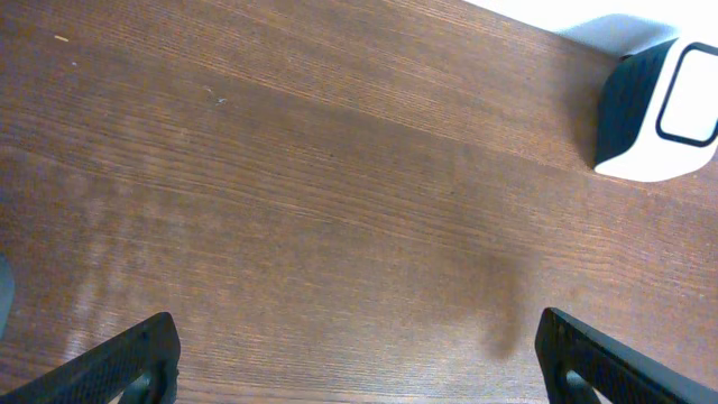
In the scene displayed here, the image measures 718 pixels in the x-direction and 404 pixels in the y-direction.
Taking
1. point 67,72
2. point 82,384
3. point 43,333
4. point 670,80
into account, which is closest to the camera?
point 82,384

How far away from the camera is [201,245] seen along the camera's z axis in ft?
0.97

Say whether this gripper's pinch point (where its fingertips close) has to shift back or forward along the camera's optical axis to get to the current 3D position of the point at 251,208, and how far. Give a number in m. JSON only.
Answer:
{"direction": "forward", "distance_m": 0.212}

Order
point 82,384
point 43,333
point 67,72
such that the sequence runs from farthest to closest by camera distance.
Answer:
1. point 67,72
2. point 43,333
3. point 82,384

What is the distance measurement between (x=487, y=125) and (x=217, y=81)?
10.17 inches

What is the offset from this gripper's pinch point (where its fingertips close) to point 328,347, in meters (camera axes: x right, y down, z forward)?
(-0.026, 0.090, 0.215)

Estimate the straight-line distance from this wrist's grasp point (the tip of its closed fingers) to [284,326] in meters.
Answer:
0.23

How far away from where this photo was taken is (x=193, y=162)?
11.81 inches

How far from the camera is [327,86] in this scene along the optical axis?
1.091 ft

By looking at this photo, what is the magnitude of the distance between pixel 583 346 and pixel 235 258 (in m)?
0.27

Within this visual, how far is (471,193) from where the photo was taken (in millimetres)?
355

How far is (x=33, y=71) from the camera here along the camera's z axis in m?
0.28

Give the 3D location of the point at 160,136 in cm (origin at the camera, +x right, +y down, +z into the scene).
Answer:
(-16.3, -5.4, 29.6)

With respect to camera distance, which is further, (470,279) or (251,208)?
(470,279)

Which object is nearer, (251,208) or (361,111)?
(251,208)

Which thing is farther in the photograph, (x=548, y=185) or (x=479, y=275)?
(x=548, y=185)

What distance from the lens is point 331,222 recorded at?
32.1 centimetres

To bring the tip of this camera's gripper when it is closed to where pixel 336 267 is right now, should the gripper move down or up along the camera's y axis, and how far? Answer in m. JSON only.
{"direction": "down", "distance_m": 0.023}

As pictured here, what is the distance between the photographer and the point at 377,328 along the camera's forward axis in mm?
321

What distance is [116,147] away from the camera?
287 millimetres

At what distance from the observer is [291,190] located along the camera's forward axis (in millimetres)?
316

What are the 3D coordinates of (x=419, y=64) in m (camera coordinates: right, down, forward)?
(0.058, -0.135, 0.356)

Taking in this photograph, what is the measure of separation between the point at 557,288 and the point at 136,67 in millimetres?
438

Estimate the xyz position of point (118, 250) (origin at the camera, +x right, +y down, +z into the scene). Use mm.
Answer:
(-188, 37, 281)

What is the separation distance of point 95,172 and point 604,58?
519 millimetres

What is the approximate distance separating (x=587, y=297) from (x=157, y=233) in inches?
16.23

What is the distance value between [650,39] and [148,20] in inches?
19.19
